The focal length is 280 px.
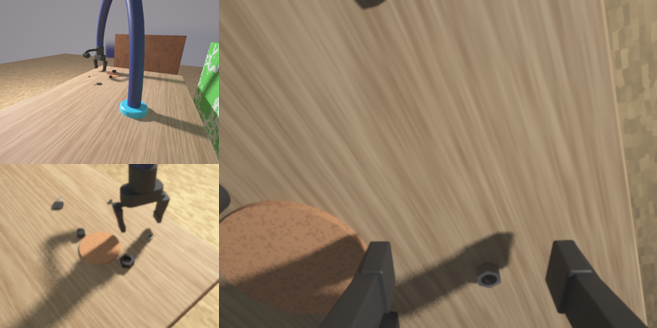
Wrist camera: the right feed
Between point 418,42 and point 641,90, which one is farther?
point 641,90

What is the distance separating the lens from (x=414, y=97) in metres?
0.113

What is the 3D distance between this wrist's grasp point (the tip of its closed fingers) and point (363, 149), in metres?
0.071

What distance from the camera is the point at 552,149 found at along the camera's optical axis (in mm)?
124

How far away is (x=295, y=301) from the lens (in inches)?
6.77

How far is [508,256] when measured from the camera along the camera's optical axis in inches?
6.16

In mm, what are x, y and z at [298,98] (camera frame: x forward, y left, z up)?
(114, 57, 27)

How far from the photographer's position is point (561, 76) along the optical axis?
108 millimetres

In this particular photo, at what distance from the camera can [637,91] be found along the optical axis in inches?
32.13

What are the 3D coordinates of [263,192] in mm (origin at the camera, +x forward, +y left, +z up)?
(137, 85, -14)

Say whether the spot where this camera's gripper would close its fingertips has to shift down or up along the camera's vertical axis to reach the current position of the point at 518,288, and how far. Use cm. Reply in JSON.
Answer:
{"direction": "down", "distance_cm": 3.0}

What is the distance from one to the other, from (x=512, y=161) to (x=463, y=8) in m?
0.065

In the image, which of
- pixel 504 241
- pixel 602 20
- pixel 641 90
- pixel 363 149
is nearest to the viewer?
pixel 602 20

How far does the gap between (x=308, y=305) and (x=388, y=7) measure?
17.3 centimetres

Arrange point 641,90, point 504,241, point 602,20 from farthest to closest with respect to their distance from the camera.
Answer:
point 641,90 → point 504,241 → point 602,20

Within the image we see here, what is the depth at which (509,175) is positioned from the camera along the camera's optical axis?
130 mm

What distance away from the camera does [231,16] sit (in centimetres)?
9.9

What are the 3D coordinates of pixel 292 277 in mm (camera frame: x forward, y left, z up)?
(161, 84, -66)

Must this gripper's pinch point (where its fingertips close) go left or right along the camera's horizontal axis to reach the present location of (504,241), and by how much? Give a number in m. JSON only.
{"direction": "right", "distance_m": 0.021}

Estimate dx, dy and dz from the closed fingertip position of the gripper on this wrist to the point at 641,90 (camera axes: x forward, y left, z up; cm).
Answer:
(68.3, -57.9, 26.0)

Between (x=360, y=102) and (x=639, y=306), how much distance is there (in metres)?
0.207

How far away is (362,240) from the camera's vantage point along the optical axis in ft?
0.498

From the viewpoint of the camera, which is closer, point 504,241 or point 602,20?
point 602,20

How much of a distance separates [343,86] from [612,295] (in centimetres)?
12.7

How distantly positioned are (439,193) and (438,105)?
44 millimetres

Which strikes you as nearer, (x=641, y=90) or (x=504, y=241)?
(x=504, y=241)

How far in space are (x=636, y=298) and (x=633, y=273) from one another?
2.5cm
